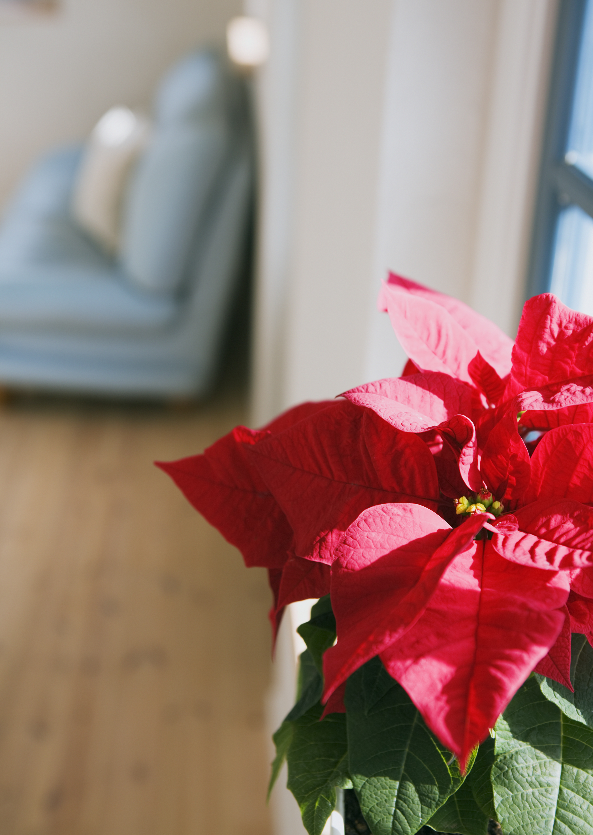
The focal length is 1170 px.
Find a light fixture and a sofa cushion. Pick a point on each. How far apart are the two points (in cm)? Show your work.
Light fixture: at (247, 42), depth ≈ 307.5 cm
Sofa cushion: at (171, 202), depth ≈ 300.1 cm
Difference across the image ≈ 47.7 cm
Depth difference = 307.5 - 300.1 = 7.4 cm
Total distance = √(difference across the image² + depth difference²) = √(47.7² + 7.4²) = 48.3 cm
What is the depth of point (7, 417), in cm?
321.6
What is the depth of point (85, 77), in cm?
420.5
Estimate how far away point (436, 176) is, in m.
1.57
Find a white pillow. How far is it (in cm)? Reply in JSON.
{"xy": [108, 174], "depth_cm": 334.7}
